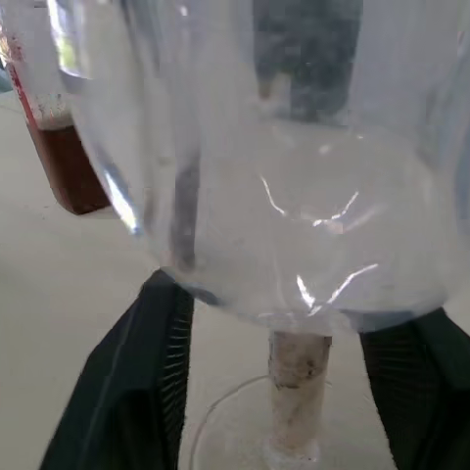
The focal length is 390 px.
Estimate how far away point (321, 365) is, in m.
0.091
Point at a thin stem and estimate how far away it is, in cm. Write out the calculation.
Pixel: (299, 390)
Opposite edges: (271, 400), (321, 402)
Apparent size = sqrt((321 - 271)^2 + (402 - 400)^2) = 50 px
Actual size: about 1.3 cm
Distance = focal length * actual size / apparent size = 390 * 1.3 / 50 = 10.1 cm
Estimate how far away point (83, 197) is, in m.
0.258
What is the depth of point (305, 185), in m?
0.075
